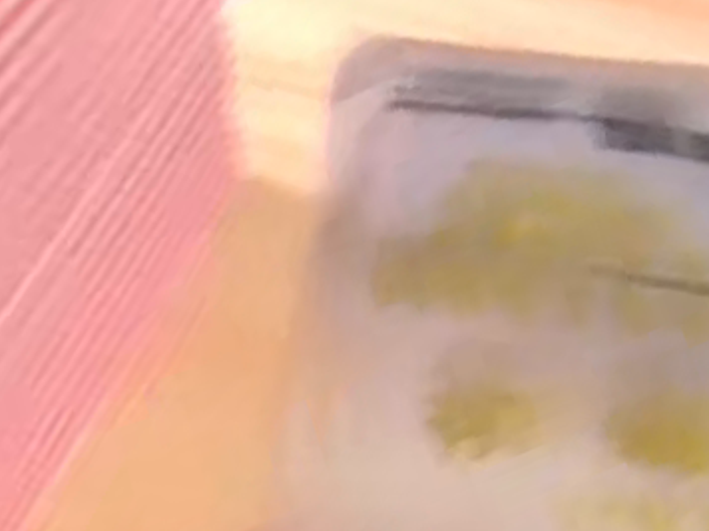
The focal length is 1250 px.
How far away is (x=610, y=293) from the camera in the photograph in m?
0.574

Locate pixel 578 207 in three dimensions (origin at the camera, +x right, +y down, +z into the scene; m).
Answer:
(0.112, -0.029, 0.613)

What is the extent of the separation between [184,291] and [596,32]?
349 millimetres

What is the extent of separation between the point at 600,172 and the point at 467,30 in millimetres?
167

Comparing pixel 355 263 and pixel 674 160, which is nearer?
pixel 355 263

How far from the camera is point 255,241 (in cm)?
57.5

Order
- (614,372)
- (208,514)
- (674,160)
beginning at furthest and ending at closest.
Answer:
(674,160)
(614,372)
(208,514)

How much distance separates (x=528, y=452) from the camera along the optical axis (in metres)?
0.513

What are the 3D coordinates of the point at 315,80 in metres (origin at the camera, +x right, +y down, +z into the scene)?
(-0.020, -0.099, 0.673)

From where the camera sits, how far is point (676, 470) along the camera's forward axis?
0.509m

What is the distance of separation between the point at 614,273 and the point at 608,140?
0.315ft

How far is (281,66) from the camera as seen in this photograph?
67.8 cm

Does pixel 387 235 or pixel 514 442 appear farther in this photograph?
pixel 387 235

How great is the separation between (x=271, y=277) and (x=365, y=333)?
1.96 inches

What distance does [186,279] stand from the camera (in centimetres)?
55.3

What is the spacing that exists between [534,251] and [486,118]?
0.312 ft

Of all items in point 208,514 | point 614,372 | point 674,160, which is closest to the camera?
point 208,514

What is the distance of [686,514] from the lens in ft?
1.619

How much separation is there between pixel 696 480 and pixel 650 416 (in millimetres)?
35

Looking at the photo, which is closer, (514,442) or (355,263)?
(514,442)

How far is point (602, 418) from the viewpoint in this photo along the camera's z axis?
52.5 cm

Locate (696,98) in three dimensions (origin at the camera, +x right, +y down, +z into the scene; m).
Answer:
(0.191, -0.094, 0.680)

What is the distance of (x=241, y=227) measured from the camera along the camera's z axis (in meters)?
0.579
